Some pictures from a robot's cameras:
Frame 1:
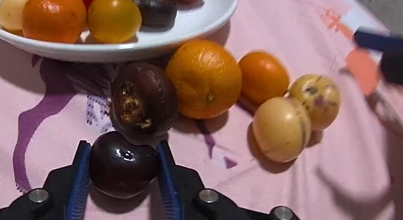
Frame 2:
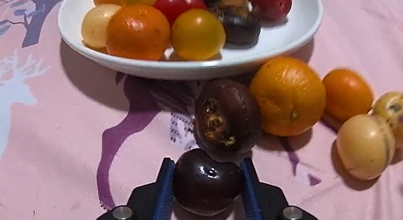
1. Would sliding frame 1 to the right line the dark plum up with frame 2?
Yes.
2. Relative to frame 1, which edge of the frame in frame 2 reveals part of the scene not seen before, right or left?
Left.
